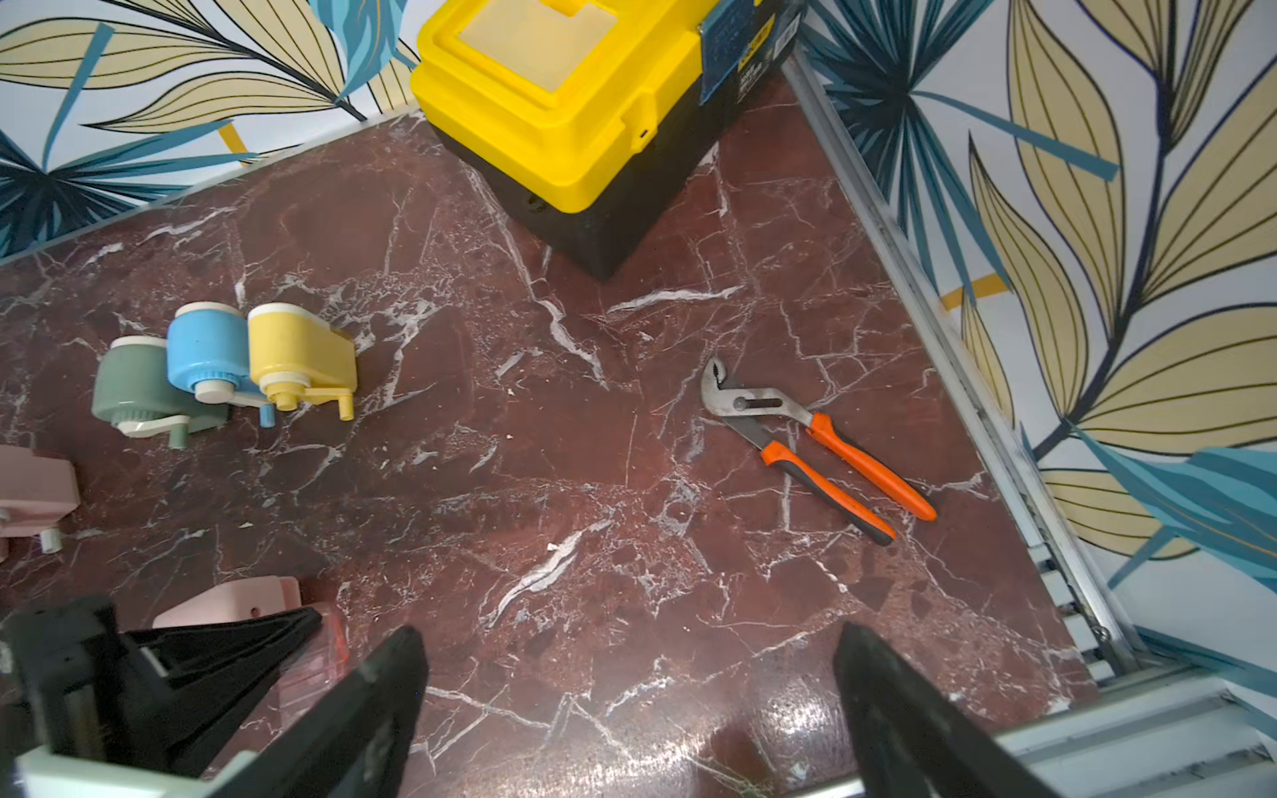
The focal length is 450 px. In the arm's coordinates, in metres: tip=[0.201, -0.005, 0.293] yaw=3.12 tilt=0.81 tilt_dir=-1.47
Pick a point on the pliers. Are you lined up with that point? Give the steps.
Pliers: at (759, 405)
Spot straight below the gripper: (673, 585)
Gap right in the picture: about 0.076 m
Gap up in the picture: about 0.135 m
Picture right, in the arm's axes = (cos(yaw), sin(yaw)) = (cos(3.12), sin(3.12)) = (-1.000, 0.022)
Picture up, in the arm's axes = (-sin(yaw), cos(yaw)) = (-0.022, -1.000)
Move = gap right * picture right + gap up * picture up = 0.076 * (-1.000, 0.022) + 0.135 * (-0.022, -1.000) = (-0.079, -0.133) m
Goal = tip + move = (0.201, -0.005) + (-0.079, -0.133) = (0.122, -0.138) m
Length of the move = sqrt((-0.079)^2 + (-0.133)^2) = 0.155 m
Lined up (within 0.02 m)? 0.155 >= 0.02, so no
